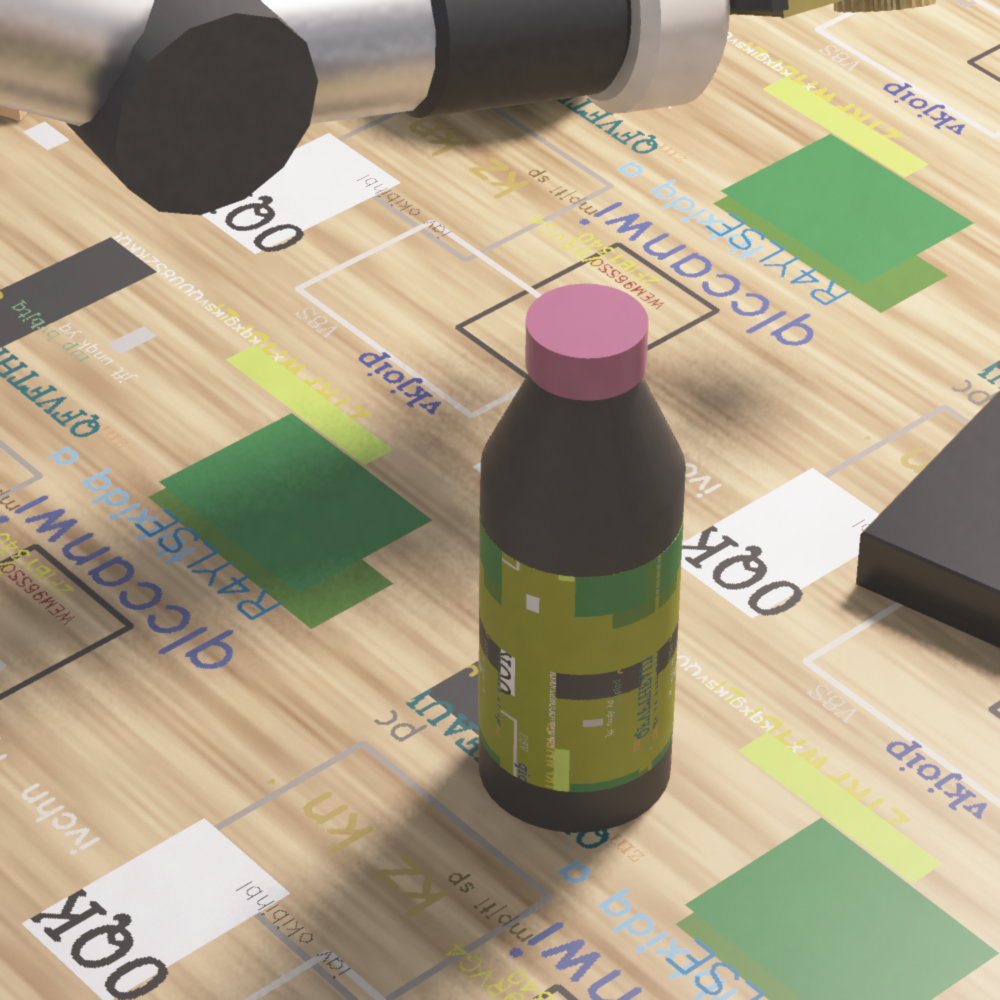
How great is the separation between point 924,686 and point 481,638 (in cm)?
13.7

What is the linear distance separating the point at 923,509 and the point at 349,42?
21.4 centimetres

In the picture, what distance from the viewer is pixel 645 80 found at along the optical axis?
108.8 cm

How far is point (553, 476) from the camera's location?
0.98 metres

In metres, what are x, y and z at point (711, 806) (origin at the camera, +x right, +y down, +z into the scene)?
(0.056, 0.081, 1.056)

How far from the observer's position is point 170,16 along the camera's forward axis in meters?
1.01

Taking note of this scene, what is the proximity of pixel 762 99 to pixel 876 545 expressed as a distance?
0.25 metres

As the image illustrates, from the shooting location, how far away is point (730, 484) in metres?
1.16

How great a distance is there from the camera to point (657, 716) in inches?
40.76

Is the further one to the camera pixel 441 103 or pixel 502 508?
pixel 441 103

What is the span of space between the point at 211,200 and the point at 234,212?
0.22 meters

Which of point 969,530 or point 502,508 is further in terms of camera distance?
point 969,530

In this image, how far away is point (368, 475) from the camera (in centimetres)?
116.0

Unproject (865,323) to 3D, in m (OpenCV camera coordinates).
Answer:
(0.112, -0.054, 1.218)

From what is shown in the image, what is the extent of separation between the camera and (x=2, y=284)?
122.9cm

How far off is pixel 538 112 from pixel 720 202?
0.249ft

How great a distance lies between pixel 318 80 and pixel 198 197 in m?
0.04

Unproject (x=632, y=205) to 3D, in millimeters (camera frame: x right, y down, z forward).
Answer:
(42, -93, 1264)

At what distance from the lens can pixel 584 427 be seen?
3.194 ft

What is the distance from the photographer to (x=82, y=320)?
47.87 inches
